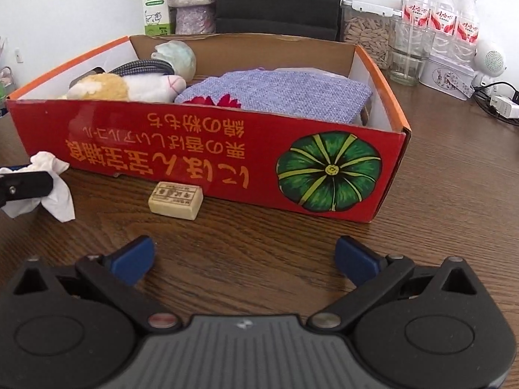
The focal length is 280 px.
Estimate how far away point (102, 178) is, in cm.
20.7
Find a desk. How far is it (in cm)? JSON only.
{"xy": [451, 202], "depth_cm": 18.6}
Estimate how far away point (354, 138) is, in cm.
13.4
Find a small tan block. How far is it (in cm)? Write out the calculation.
Position in the image: (175, 201)
Opposite edges: (149, 196), (202, 204)
Size in the image = √((202 − 149)² + (204 − 196)²) = 54 px
Real size ≈ 3.5 cm
Depth = focal length × real size ÷ size in the image = 280 × 3.5 ÷ 54 = 18.1 cm
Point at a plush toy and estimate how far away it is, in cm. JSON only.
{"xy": [126, 86], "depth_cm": 20.4}
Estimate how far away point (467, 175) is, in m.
0.215
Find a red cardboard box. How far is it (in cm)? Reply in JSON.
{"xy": [208, 150], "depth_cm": 16.2}
